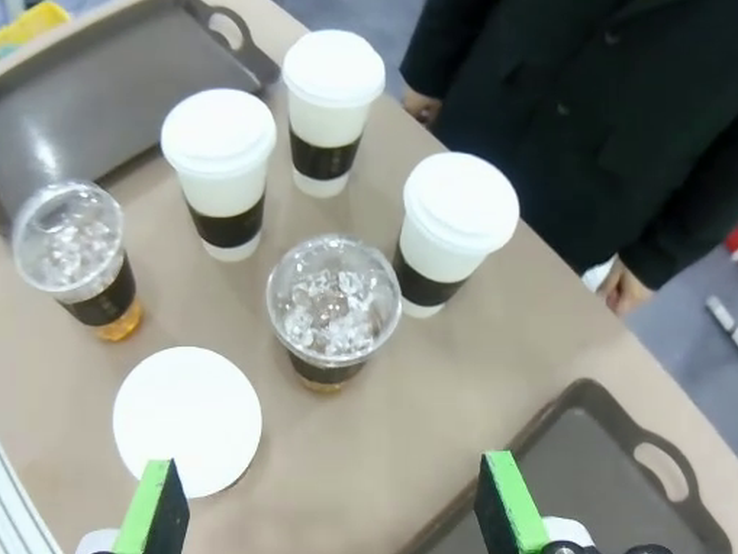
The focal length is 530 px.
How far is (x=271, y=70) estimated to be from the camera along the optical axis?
619 mm

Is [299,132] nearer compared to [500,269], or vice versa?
[299,132]

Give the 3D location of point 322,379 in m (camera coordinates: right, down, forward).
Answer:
(-0.037, 0.079, 0.404)

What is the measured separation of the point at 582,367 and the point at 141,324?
1.474ft

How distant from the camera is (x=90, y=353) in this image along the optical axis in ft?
1.48

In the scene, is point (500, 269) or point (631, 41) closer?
point (631, 41)

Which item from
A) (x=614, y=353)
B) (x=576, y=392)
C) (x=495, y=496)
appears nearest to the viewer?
(x=495, y=496)

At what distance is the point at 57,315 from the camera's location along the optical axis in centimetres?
46.2

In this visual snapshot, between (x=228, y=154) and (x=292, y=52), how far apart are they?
0.448ft

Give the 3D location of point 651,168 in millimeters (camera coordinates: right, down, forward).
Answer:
(315, -125, 524)

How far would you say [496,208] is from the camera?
382 mm

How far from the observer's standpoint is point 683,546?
437 mm

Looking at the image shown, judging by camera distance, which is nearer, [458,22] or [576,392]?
[576,392]

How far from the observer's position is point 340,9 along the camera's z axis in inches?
84.78

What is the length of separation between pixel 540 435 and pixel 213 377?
32.1 centimetres

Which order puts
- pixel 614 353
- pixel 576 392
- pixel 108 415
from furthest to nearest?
pixel 614 353
pixel 576 392
pixel 108 415

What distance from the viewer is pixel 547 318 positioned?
0.54 m

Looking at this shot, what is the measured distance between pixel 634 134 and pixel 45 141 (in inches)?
26.91

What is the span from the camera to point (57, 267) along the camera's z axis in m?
0.32

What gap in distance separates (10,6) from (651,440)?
2.78m

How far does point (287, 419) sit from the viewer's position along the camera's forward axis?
1.486 feet

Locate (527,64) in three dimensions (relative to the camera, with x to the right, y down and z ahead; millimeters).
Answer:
(178, -245, 550)

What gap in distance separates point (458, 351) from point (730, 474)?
0.37 m
